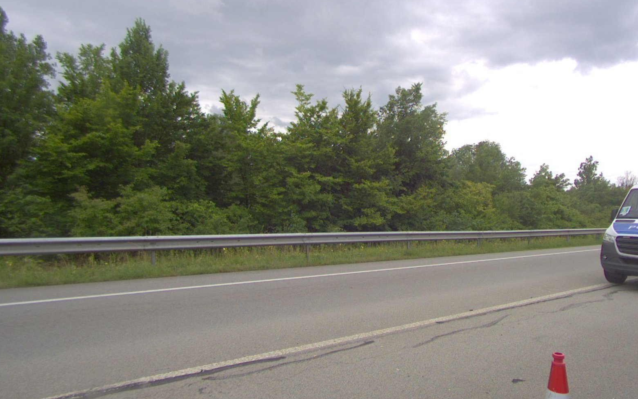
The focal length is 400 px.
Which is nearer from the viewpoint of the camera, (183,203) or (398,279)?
(398,279)

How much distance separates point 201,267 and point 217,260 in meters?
1.76

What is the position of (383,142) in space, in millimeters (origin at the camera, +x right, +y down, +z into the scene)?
(3803, -3210, 23549)

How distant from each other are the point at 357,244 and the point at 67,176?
9.66 m

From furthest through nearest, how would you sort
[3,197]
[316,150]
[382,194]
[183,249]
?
[382,194] > [316,150] > [3,197] > [183,249]

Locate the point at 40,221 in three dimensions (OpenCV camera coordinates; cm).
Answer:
(-814, 62, 1227)

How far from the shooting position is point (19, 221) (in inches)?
500

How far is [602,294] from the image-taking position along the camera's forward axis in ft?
23.6

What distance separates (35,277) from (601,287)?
10786 mm

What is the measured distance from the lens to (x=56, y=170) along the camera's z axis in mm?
14849

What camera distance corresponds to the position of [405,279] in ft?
26.9

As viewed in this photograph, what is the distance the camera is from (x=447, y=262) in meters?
11.0

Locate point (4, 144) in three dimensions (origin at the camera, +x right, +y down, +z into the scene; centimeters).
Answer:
(-1016, -170, 1371)

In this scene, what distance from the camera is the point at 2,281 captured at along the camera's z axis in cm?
734

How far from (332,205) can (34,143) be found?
12.0 meters

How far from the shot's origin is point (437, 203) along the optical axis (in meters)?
24.0

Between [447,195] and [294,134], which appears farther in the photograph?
[447,195]

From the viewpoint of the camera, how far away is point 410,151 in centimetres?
2445

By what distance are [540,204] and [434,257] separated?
56.4 ft

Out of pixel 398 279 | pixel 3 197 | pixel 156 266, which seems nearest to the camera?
pixel 398 279

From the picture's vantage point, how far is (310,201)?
1720 centimetres

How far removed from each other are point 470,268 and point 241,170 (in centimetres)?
1145

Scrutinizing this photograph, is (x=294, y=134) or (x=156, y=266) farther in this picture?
(x=294, y=134)
